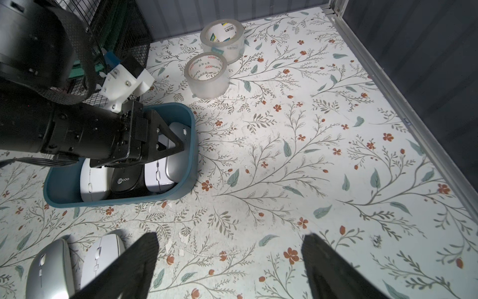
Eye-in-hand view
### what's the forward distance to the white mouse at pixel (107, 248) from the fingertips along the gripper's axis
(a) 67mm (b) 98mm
(b) 98mm

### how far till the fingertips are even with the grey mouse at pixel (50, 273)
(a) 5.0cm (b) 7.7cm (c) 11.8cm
(b) 7.7cm

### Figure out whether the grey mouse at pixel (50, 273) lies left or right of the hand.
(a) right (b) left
(b) left

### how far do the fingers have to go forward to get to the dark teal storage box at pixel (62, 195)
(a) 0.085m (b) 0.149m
(b) 0.149m

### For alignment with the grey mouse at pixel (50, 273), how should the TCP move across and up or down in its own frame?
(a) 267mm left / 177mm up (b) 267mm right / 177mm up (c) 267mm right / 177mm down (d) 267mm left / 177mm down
(d) 267mm left / 177mm down

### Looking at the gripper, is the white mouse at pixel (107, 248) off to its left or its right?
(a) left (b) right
(a) left

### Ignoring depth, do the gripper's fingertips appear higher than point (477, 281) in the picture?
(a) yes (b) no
(a) yes

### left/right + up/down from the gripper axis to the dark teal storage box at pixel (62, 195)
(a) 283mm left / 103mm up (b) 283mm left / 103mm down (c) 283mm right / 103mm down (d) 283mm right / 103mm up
(b) 283mm left / 103mm down

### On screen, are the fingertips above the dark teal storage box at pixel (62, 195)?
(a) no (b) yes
(a) no

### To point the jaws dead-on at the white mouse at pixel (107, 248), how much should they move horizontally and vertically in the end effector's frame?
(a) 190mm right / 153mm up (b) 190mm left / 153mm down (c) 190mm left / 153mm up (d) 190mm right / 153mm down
(b) 190mm left / 153mm down

